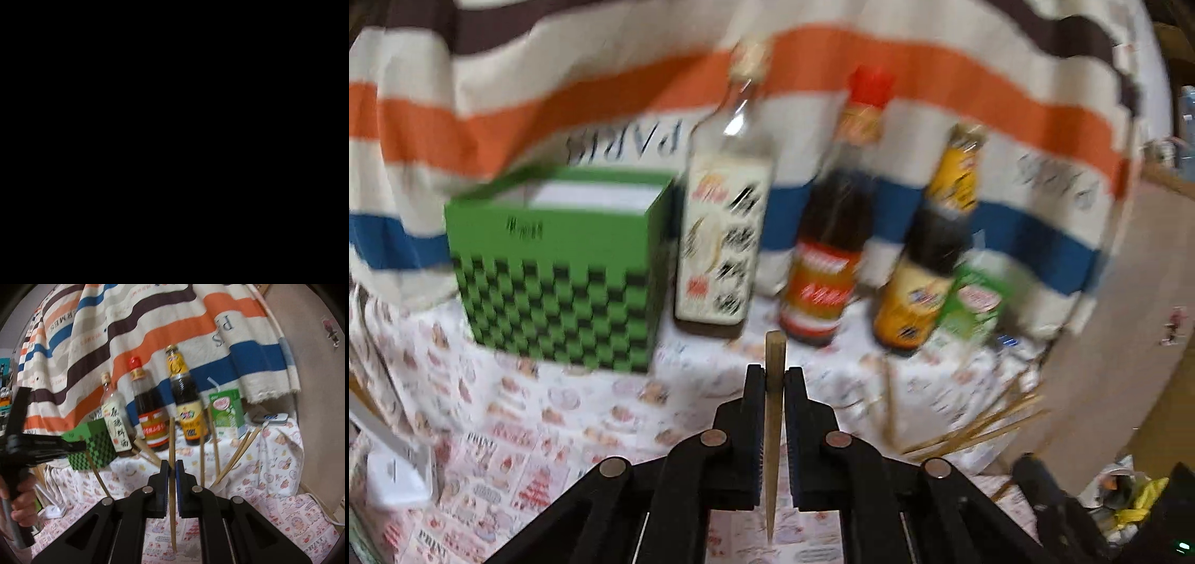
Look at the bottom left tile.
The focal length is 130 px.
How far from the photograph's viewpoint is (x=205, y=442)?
30.0 centimetres

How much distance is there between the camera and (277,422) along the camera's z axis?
0.774 feet

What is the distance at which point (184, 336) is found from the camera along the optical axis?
27.1 cm

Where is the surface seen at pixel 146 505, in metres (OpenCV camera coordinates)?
(-0.015, 0.045, 0.068)

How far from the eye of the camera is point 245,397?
0.903 feet

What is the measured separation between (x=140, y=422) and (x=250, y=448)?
0.273 metres

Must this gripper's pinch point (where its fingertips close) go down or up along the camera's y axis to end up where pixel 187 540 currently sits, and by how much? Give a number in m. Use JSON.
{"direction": "down", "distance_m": 0.179}

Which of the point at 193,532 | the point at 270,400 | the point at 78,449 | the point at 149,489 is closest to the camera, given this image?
the point at 149,489

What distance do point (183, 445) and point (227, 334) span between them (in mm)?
272

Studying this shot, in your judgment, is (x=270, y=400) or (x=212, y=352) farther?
(x=270, y=400)

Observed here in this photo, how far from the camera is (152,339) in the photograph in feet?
0.904

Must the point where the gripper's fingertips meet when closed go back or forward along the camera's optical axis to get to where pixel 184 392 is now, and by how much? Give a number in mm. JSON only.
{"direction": "forward", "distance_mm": 148}

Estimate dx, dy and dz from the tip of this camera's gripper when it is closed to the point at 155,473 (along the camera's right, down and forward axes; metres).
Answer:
(-0.043, 0.073, 0.186)

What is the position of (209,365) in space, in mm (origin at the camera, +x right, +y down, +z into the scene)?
(95, -160, 290)

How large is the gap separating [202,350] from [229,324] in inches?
4.39

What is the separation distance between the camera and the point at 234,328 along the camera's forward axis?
172 mm

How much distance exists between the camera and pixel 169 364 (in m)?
0.275

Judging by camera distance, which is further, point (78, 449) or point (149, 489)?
point (78, 449)

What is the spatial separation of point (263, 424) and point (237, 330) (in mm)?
212

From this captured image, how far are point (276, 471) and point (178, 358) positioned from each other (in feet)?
1.244

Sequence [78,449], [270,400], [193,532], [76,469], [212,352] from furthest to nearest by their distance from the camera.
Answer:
[76,469] > [270,400] > [212,352] > [193,532] > [78,449]

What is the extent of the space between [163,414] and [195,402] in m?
0.102

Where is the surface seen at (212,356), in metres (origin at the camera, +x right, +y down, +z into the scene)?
(0.103, -0.183, 0.282)

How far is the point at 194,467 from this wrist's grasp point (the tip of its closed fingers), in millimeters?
179

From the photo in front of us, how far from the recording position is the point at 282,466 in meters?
0.252

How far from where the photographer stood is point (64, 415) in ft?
1.260
